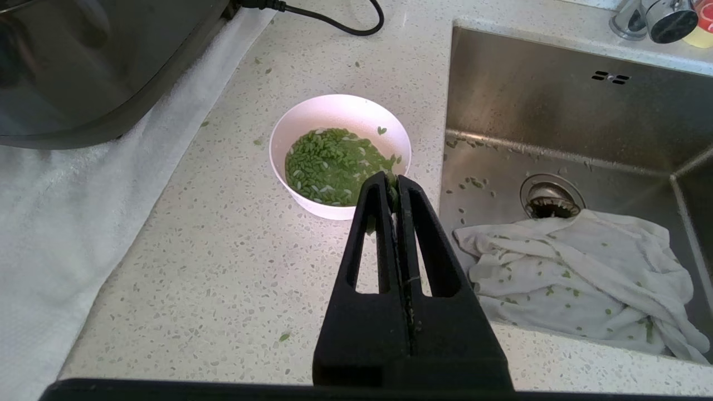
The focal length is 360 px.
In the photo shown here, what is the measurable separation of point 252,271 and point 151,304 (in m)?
0.085

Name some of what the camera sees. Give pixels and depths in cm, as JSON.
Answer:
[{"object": "bowl", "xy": [339, 114], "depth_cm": 36.3}]

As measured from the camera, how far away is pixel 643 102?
57.6 centimetres

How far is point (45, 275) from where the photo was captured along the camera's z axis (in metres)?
0.300

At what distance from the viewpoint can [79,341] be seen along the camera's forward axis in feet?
0.928

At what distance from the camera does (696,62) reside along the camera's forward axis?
506mm

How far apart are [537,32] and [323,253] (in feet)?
1.477

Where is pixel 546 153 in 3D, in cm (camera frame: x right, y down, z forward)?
(36.1, -9.4, 68.5)

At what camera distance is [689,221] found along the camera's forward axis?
0.622 m

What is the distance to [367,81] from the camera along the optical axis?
17.36 inches

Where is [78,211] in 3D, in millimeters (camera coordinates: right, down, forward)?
(-256, 8, 324)

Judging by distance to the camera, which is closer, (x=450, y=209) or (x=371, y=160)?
(x=371, y=160)

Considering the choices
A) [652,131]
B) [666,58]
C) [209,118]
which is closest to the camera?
[209,118]

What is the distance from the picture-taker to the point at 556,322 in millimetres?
491

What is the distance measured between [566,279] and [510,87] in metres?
0.320

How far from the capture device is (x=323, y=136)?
1.188ft

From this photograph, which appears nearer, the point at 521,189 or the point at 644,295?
the point at 644,295

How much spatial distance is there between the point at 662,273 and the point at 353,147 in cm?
52.9
